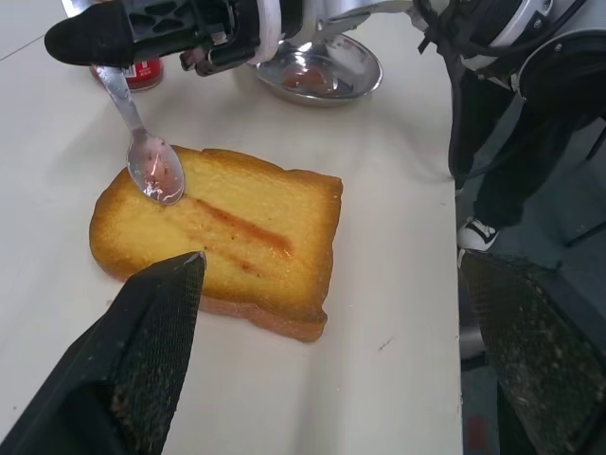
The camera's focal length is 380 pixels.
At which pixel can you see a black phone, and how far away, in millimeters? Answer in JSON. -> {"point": null, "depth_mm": null}
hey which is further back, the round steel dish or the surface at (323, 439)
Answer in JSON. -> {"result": "round steel dish"}
